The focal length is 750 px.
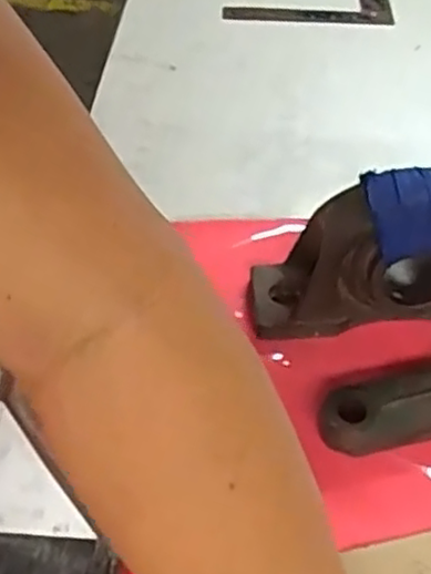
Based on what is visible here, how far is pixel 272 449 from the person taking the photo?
0.276 m

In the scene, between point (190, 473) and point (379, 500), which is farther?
point (379, 500)

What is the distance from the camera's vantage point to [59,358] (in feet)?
0.824

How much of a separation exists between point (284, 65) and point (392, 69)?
0.228m

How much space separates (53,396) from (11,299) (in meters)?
0.042

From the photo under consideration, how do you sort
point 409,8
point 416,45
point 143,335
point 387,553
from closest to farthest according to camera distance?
point 143,335 < point 387,553 < point 416,45 < point 409,8

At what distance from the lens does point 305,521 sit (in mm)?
286

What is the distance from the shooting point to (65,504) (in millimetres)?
503

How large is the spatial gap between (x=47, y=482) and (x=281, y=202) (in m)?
0.377

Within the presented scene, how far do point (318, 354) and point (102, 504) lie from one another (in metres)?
0.319

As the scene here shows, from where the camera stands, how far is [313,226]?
53.5 centimetres

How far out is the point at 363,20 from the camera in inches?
33.86

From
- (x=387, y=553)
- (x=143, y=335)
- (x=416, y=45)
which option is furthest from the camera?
(x=416, y=45)

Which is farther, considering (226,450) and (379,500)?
(379,500)

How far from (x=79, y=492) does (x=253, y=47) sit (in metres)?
0.925

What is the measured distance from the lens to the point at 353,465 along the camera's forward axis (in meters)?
0.492

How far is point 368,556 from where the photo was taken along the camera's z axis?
458 mm

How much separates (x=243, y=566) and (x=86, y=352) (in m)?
0.093

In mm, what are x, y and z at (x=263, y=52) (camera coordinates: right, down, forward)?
(70, -345, 1078)

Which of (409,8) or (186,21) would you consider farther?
(186,21)

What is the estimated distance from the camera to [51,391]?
26.0cm

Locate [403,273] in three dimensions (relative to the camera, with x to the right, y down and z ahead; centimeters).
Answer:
(13.4, -1.0, 53.0)

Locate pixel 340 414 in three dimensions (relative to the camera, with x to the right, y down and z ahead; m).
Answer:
(0.082, 0.083, 0.499)
